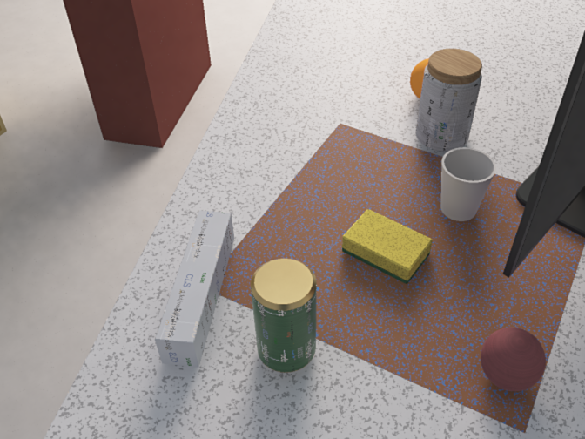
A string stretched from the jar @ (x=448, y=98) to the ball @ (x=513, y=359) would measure 40.0 cm.
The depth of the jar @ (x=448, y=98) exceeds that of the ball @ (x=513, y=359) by 25.1 cm.
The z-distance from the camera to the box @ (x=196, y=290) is 72.3 cm.
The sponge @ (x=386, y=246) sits 79.0 cm from the camera.
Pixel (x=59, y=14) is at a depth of 260.0 cm.
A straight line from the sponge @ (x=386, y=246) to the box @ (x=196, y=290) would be 24.0 cm long.
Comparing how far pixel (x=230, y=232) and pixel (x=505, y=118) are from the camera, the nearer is pixel (x=230, y=232).
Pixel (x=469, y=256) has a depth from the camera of 81.2 cm.
